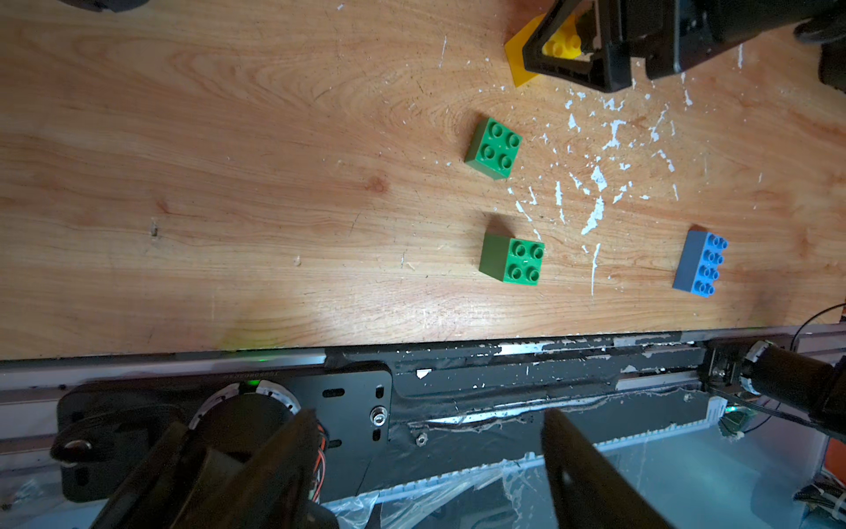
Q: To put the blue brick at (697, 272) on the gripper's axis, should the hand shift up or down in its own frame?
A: down
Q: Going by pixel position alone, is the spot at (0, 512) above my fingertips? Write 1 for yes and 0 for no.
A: 0
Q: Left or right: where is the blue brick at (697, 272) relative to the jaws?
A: right
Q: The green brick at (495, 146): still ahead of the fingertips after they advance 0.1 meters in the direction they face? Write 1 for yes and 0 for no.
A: 1
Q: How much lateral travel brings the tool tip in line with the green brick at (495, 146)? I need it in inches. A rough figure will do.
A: right 2 inches
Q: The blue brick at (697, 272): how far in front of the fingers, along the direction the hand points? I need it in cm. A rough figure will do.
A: about 21 centimeters
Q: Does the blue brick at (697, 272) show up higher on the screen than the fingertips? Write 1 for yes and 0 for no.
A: 1
